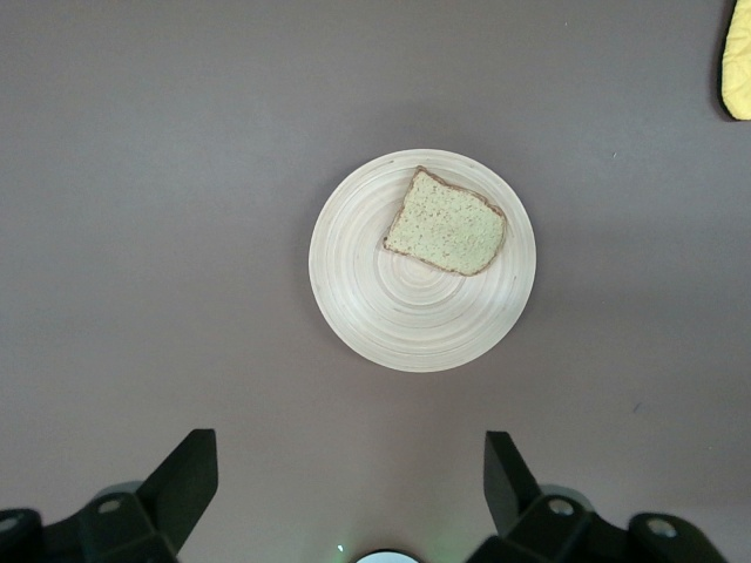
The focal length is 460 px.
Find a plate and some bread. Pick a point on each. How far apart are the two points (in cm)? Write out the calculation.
Plate: pixel (407, 316), depth ≈ 64.4 cm
Bread: pixel (447, 225), depth ≈ 59.5 cm
Difference in the image plane ≈ 13.1 cm
Depth difference = 64.4 − 59.5 = 4.9 cm
Distance = √(difference in the image plane² + depth difference²) = √(13.1² + 4.9²) = 14.0 cm
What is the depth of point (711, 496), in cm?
71.7
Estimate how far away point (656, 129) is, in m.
0.60
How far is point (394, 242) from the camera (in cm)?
61.0
